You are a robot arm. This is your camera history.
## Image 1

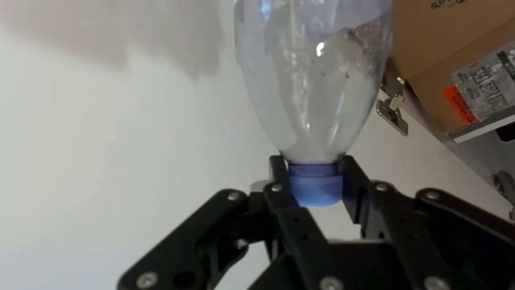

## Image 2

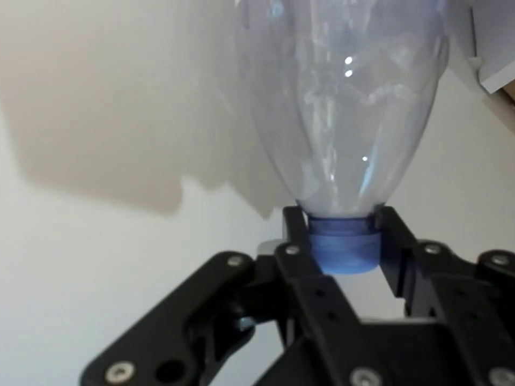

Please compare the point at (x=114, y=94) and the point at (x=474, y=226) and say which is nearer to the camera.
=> The point at (x=114, y=94)
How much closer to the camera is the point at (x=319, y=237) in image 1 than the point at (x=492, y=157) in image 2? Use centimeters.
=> 22.3 cm
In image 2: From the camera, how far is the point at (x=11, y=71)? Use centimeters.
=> 16.8 cm
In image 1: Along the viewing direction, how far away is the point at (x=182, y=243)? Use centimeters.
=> 9.2 cm
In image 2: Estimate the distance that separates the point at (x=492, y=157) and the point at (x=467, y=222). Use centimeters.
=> 8.0 cm
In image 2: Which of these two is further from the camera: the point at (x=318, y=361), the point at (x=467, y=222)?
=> The point at (x=467, y=222)
